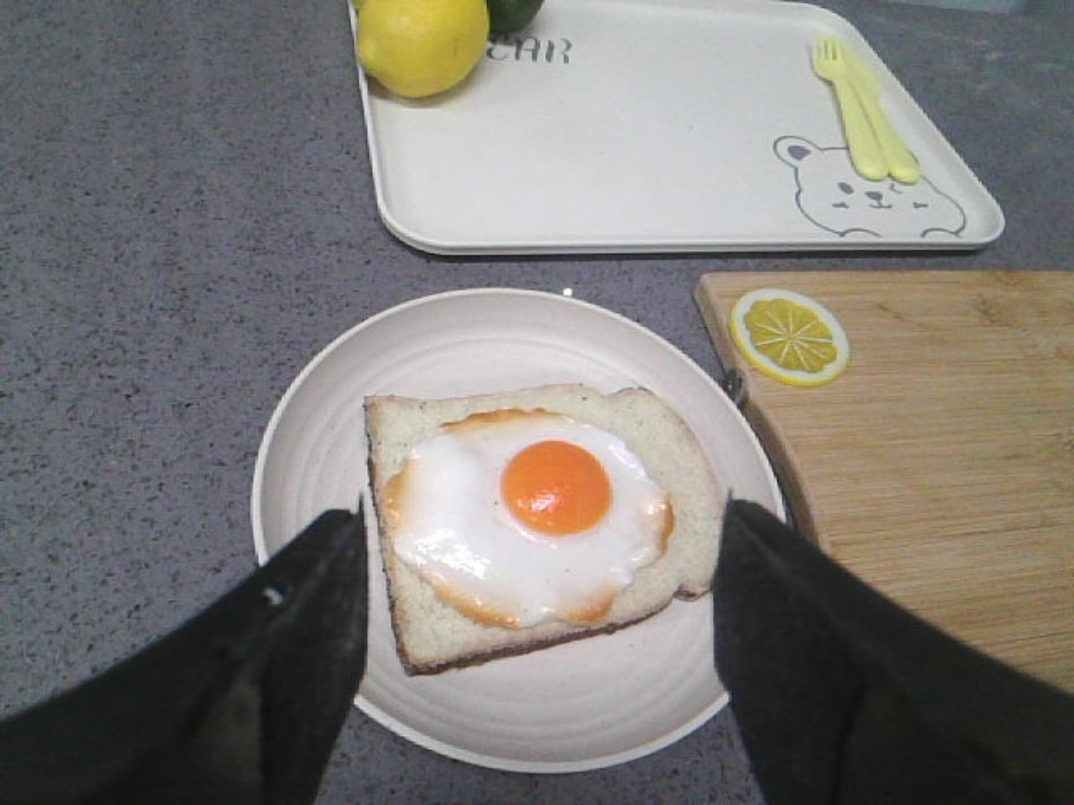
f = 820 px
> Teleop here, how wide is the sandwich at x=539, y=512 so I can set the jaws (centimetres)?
13.5 centimetres
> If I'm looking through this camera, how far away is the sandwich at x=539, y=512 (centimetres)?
30.0 centimetres
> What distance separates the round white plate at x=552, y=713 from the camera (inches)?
10.9 inches
